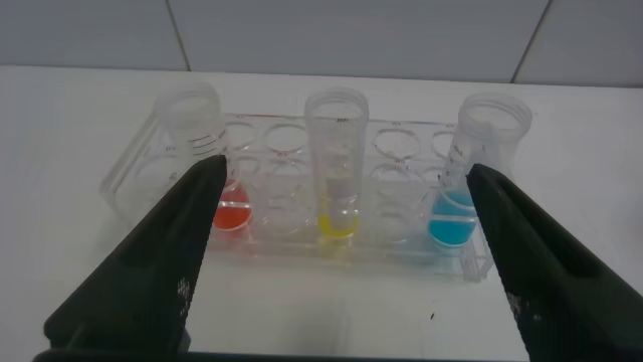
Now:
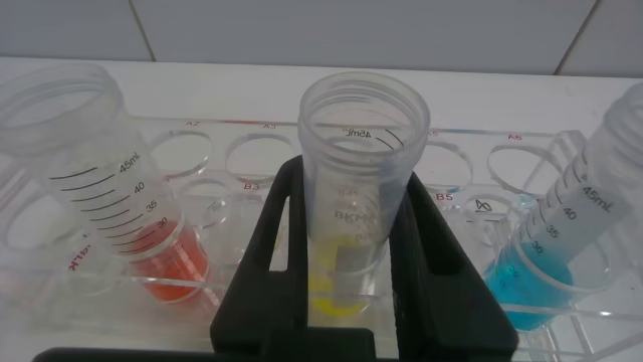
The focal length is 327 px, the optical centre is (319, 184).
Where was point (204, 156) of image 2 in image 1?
[248, 137]
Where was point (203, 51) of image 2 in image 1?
[240, 61]
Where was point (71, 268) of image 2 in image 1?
hidden
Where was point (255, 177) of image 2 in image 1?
[283, 149]
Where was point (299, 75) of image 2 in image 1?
[314, 81]
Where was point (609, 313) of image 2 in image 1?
hidden
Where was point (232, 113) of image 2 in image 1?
[265, 108]
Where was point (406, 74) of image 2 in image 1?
[396, 81]
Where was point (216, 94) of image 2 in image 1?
[252, 94]
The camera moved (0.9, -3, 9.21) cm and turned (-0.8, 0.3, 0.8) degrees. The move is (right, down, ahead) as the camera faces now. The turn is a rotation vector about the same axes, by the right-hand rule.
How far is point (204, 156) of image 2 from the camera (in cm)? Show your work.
Match in image 1: (248, 137)
Lens distortion: small
Corrected for the turn = (248, 137) rotated by (0.8, -0.3, -0.8) degrees = (245, 133)
Shift in x = 245 − 204 = 41 px
Pixels from centre = 245 − 319 = -74 px
Depth = (focal length × move right − pixels from centre × move ahead) ÷ shift = (327 × 0.9 − (-74) × 9.21) ÷ 41 = (294.3 − (-681.54)) ÷ 41 = 975.84 ÷ 41 = 23.8 cm
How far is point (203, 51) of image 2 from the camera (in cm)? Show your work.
Match in image 1: (240, 61)
Lens distortion: small
Corrected for the turn = (240, 61) rotated by (0.8, -0.3, -0.8) degrees = (236, 57)
Shift in x = 236 − 203 = 33 px
Pixels from centre = 236 − 319 = -83 px
Depth = (focal length × move right − pixels from centre × move ahead) ÷ shift = (327 × 0.9 − (-83) × 9.21) ÷ 33 = (294.3 − (-764.43)) ÷ 33 = 1058.73 ÷ 33 = 32.1 cm
